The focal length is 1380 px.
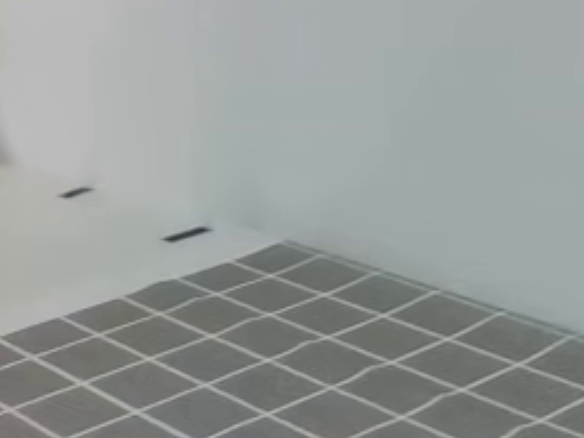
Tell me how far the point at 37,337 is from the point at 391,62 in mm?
239

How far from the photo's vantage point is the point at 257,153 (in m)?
0.872

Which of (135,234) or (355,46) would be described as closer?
(355,46)

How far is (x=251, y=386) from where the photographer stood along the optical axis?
64.9 centimetres

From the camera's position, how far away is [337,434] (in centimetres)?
59.3

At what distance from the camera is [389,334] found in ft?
2.290

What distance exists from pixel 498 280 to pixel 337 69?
0.156m

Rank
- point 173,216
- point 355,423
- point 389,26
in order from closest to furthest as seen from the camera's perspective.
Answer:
point 355,423
point 389,26
point 173,216

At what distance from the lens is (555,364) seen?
649mm

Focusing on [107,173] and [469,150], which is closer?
[469,150]

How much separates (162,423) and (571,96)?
246mm

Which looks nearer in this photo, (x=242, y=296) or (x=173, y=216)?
(x=242, y=296)

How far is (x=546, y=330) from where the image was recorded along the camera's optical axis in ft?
2.265

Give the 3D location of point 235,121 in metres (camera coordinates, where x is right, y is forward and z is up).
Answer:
(-0.036, 0.884, 0.061)

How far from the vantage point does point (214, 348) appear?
0.697 m

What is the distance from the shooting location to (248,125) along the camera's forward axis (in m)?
0.872

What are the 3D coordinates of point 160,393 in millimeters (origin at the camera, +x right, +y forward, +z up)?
(-62, 647, -82)

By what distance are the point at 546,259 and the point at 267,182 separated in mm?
231

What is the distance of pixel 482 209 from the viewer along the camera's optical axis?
0.726 m

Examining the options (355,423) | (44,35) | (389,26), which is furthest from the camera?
(44,35)

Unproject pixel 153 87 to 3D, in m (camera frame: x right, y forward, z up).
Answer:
(-0.093, 0.947, 0.087)

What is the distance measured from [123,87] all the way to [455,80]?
1.067 ft

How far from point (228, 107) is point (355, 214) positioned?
0.126 meters
